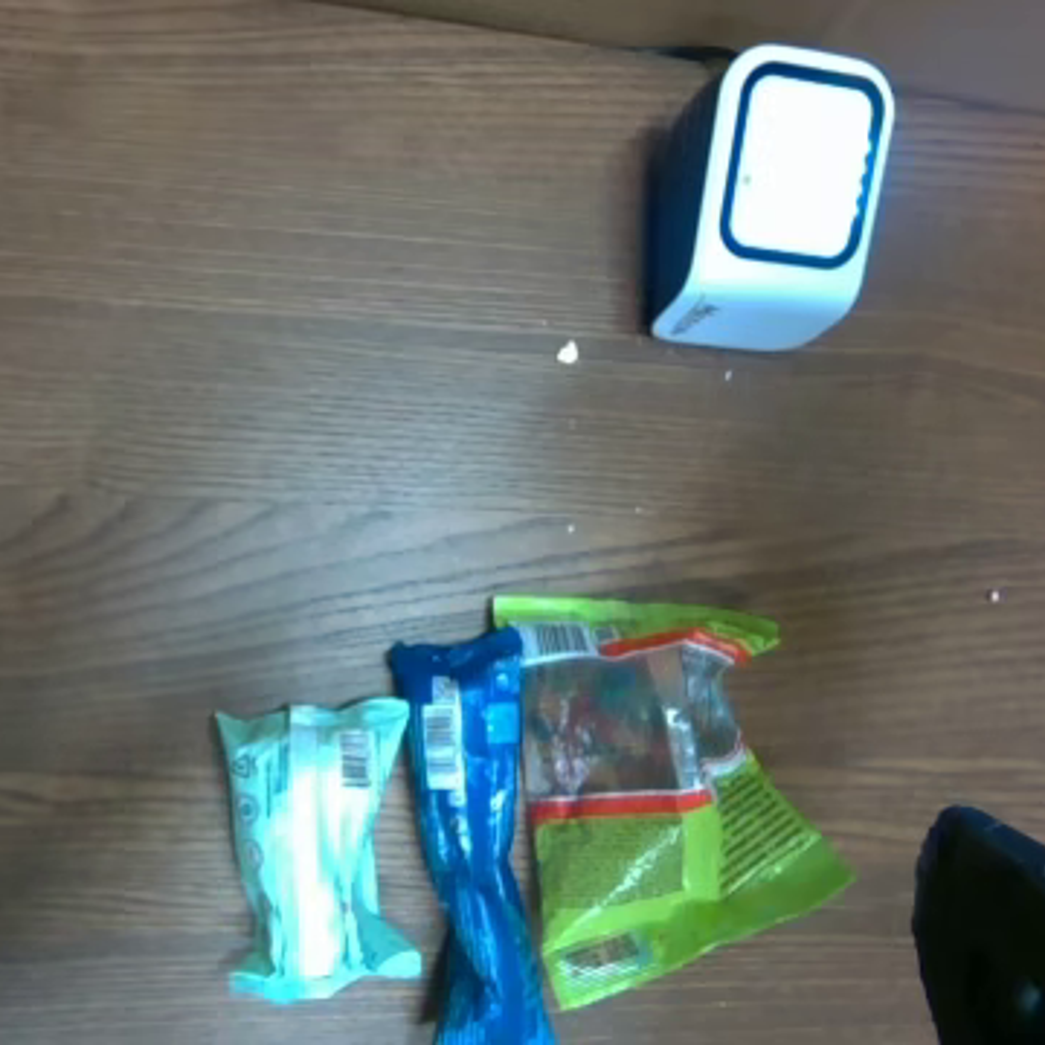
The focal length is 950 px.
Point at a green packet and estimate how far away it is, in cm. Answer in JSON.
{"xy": [683, 860], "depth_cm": 41.9}
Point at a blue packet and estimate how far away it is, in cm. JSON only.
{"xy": [457, 680], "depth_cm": 42.4}
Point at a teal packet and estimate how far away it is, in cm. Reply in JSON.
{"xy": [309, 756], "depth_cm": 39.9}
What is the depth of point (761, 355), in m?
0.50
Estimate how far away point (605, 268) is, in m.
0.49
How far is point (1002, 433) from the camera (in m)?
0.53
